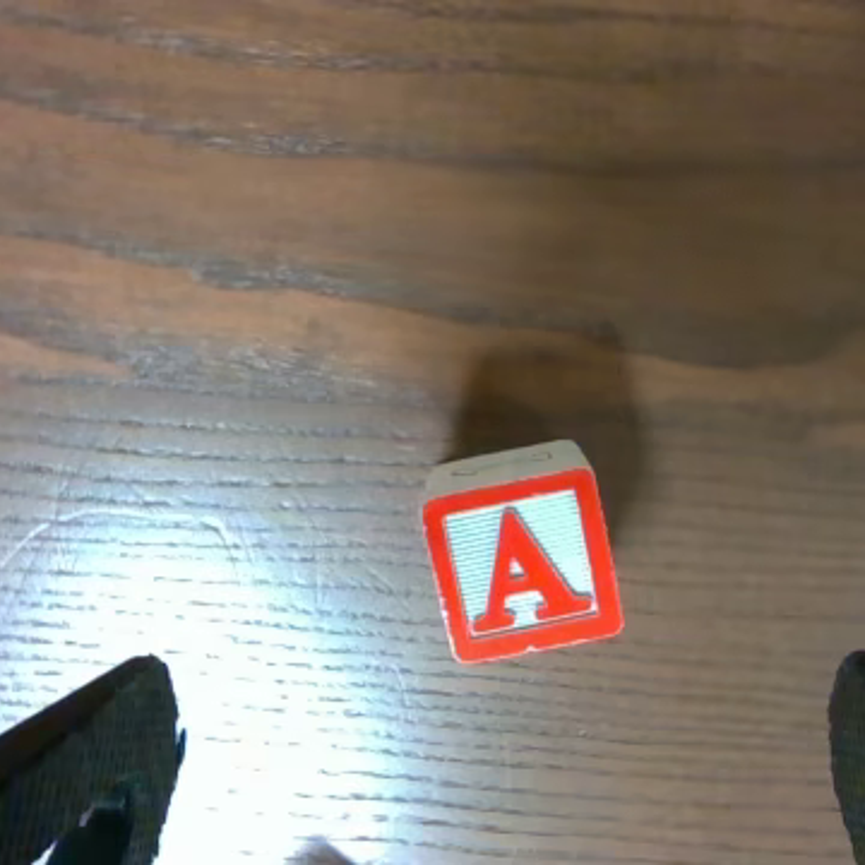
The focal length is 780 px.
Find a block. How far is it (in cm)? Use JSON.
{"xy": [512, 503], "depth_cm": 12.7}
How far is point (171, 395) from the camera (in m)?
0.155
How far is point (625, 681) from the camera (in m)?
0.164
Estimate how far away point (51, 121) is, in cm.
14.7
